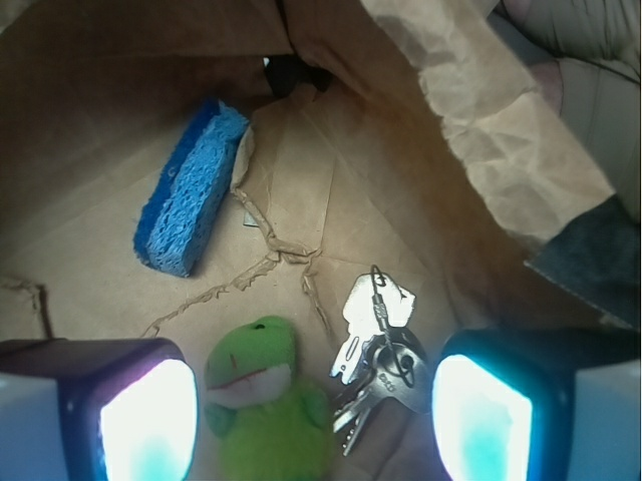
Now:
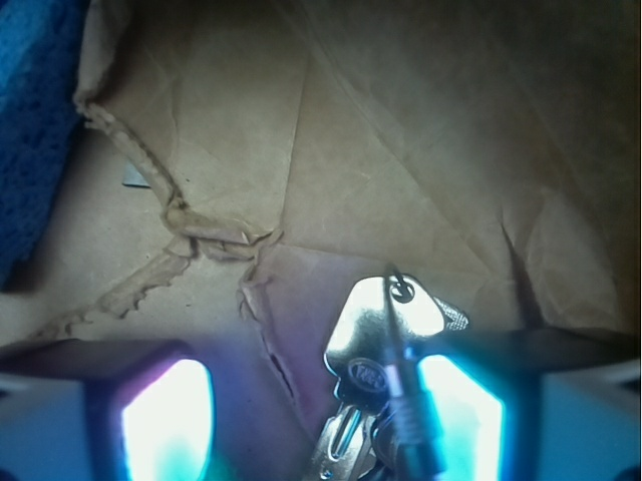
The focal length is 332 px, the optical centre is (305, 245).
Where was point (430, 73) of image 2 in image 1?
[398, 170]
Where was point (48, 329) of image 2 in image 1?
[207, 294]
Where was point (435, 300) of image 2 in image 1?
[398, 286]
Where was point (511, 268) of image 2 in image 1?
[441, 271]
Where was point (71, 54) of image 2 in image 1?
[230, 166]
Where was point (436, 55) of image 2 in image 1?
[401, 162]
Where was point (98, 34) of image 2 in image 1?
[242, 157]
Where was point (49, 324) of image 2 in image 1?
[208, 292]
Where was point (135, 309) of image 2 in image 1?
[250, 286]
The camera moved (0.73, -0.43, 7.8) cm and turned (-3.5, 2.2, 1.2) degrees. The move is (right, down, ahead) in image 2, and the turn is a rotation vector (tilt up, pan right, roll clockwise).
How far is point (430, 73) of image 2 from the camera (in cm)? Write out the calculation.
Match in image 1: (398, 170)
Lens distortion: small
Without the rotation = (398, 170) rotated by (3.5, -2.2, -1.2) degrees = (384, 147)
Shift in y = 147 - 73 = 74 px
Pixels from centre = 147 - 245 = -98 px
Depth = (focal length * move down - pixels from centre * move ahead) / shift = (332 * (-0.43) - (-98) * 7.8) / 74 = (-142.76 - (-764.4)) / 74 = 621.64 / 74 = 8.4 cm
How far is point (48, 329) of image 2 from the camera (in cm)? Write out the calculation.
Match in image 1: (207, 294)
Lens distortion: too large to triangulate
Depth by eye ~ 6.8 cm
